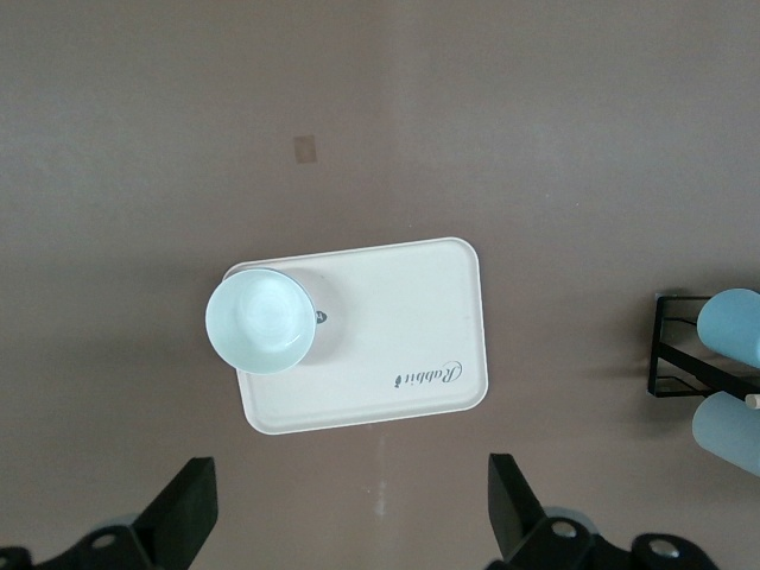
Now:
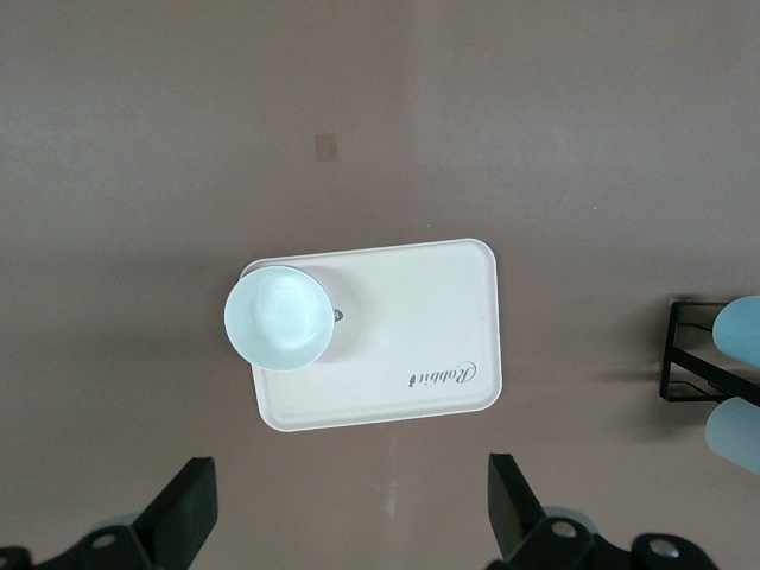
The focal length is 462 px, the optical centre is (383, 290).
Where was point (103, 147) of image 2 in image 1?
[82, 154]
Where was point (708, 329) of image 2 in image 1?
[693, 323]
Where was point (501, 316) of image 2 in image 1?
[486, 314]
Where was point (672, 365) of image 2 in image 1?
[659, 360]
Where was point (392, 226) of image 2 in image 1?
[373, 226]
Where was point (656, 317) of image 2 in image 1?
[641, 312]
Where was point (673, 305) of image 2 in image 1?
[659, 300]
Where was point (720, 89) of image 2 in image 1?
[699, 82]
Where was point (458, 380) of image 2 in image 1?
[444, 380]
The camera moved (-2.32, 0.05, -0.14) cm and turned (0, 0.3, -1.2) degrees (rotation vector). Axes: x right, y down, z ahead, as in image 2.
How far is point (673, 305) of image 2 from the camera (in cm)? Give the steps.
Same point in image 1: (659, 300)
Lens distortion: small
Corrected for the turn = (659, 300) rotated by (0, -0.3, 1.2) degrees = (655, 306)
Disparity in x = 655 − 673 = -18 px
Pixels from centre = 655 − 383 = 272 px
Depth = (focal length × move right − pixels from centre × move ahead) ÷ disparity = (462 × (-2.32) − 272 × (-0.14)) ÷ (-18) = (-1071.84 − (-38.08)) ÷ (-18) = -1033.76 ÷ (-18) = 57.4 cm
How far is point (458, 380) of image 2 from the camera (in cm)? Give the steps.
Same point in image 1: (444, 380)
Lens distortion: small
Corrected for the turn = (444, 380) rotated by (0, -0.3, 1.2) degrees = (440, 381)
Disparity in x = 440 − 458 = -18 px
Pixels from centre = 440 − 383 = 57 px
Depth = (focal length × move right − pixels from centre × move ahead) ÷ disparity = (462 × (-2.32) − 57 × (-0.14)) ÷ (-18) = (-1071.84 − (-7.98)) ÷ (-18) = -1063.86 ÷ (-18) = 59.1 cm
